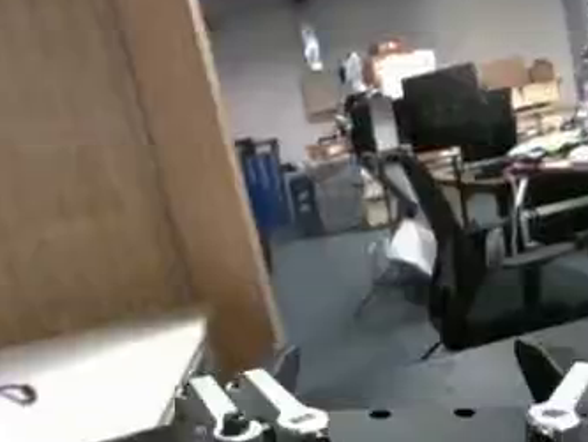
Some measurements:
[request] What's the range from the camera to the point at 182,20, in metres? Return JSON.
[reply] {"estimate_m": 1.03}
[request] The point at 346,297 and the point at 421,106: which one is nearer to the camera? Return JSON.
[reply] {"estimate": "point at 421,106"}
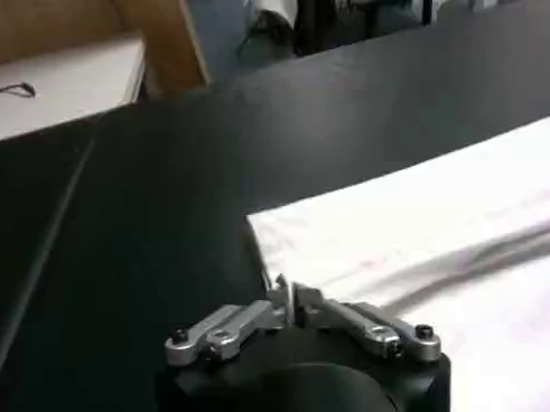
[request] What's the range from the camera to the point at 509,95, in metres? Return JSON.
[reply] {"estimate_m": 0.39}
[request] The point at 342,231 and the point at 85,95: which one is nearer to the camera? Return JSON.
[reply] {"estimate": "point at 342,231"}
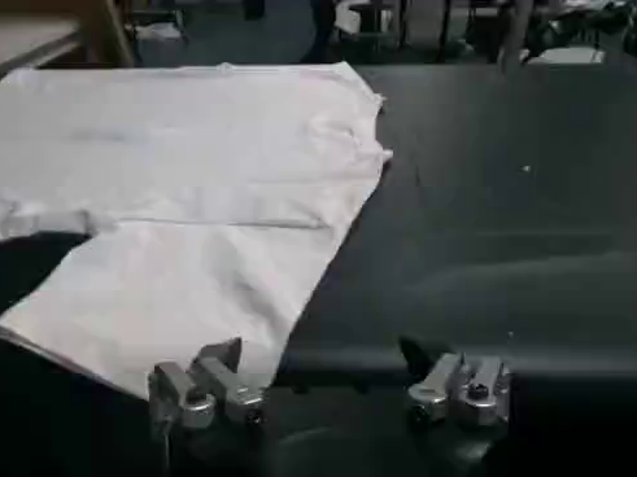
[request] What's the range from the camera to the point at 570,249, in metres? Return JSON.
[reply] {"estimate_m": 0.34}
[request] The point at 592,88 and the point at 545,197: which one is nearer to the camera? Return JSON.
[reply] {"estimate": "point at 545,197"}
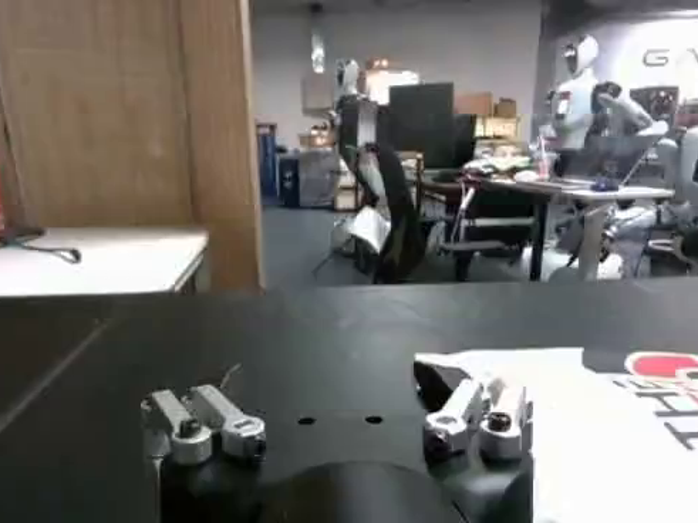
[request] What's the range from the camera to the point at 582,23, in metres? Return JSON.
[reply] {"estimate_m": 6.43}
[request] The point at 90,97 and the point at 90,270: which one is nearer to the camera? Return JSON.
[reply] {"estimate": "point at 90,270"}
